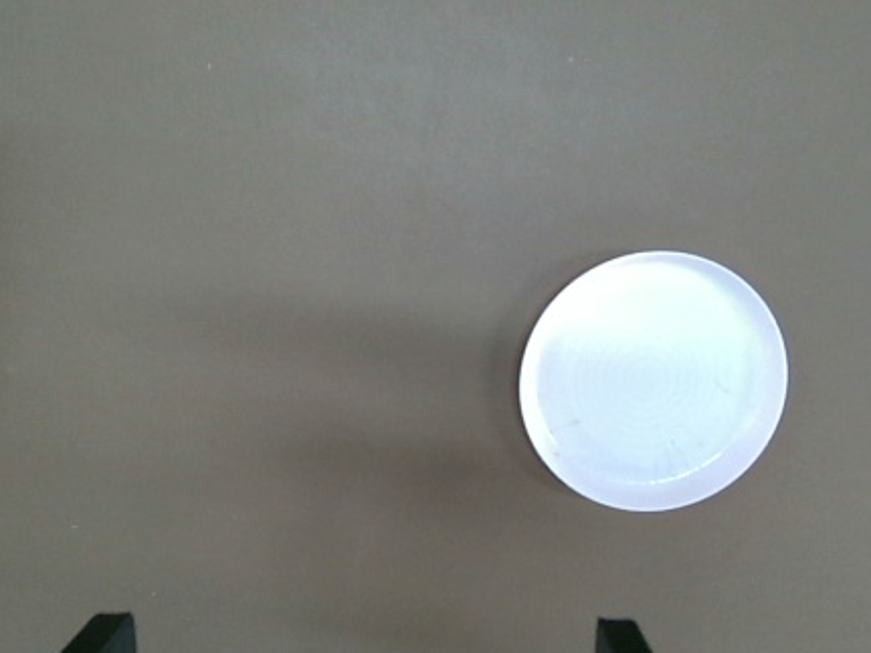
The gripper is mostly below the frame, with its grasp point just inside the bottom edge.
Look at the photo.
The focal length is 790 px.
(1) fingertips to the white plate located at 655,364 under 10 inches?
Solution: No
